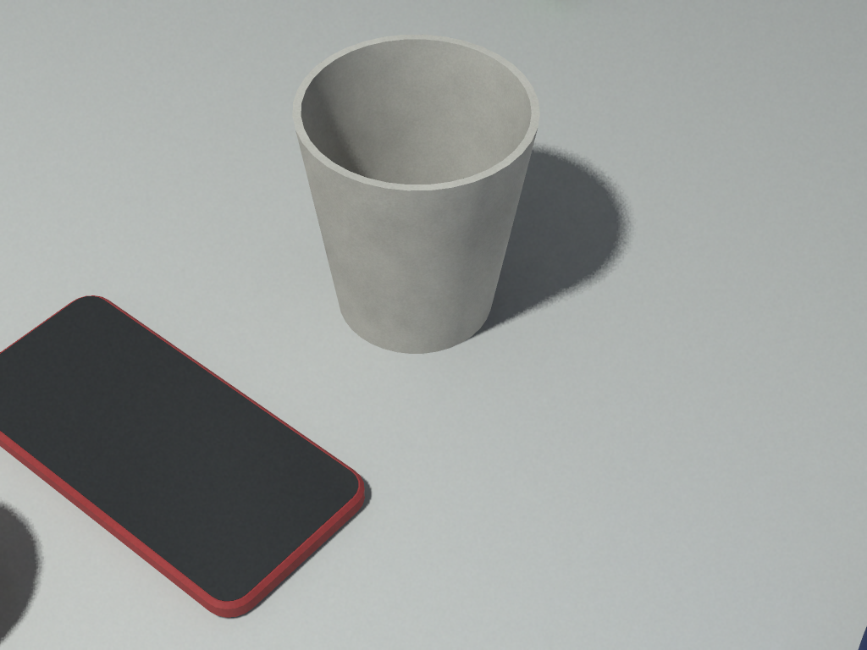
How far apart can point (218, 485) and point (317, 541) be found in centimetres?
4.1

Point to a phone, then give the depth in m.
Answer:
(169, 455), 0.545 m

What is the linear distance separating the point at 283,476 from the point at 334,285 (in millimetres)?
104

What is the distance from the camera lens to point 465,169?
59.9 centimetres

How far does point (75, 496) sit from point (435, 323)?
145 millimetres

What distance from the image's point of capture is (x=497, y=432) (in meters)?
0.56

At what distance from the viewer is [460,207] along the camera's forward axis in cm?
52.4

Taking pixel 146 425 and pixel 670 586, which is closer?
pixel 670 586

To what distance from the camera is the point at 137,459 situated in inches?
21.41

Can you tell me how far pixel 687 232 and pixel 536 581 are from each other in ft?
0.61

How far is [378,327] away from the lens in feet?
1.91

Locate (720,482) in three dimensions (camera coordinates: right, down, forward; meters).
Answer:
(0.103, 0.057, 0.550)

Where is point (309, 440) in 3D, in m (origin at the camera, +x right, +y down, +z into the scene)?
(-0.045, 0.041, 0.551)

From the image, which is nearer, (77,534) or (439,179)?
(77,534)

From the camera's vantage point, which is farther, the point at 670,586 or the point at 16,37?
the point at 16,37

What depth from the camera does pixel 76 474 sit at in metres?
0.54

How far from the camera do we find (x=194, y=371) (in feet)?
1.88

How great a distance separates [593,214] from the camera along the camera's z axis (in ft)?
2.12
